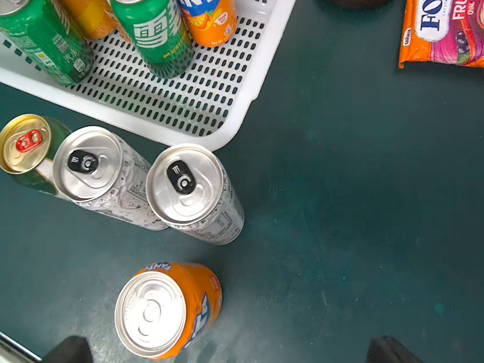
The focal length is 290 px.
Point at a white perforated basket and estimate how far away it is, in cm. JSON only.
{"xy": [193, 107], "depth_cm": 37.9}
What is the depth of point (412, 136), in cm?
33.5
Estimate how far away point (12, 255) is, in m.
0.364
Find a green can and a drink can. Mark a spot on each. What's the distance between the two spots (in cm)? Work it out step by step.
Green can: pixel (29, 15), depth ≈ 30.4 cm
Drink can: pixel (169, 300), depth ≈ 21.0 cm
Difference in the image plane ≈ 29.7 cm
Depth difference = 30.4 − 21.0 = 9.4 cm
Distance = √(difference in the image plane² + depth difference²) = √(29.7² + 9.4²) = 31.2 cm
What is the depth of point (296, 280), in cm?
31.3
